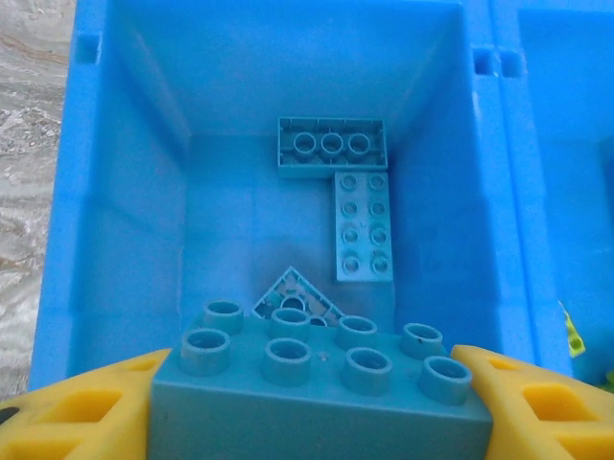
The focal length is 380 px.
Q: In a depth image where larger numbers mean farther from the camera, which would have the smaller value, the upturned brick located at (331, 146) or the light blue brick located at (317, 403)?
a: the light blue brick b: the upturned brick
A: a
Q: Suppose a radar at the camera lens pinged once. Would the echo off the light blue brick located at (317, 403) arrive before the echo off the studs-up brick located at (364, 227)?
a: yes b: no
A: a
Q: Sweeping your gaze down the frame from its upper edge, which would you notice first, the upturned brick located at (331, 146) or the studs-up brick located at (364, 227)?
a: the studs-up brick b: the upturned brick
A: b
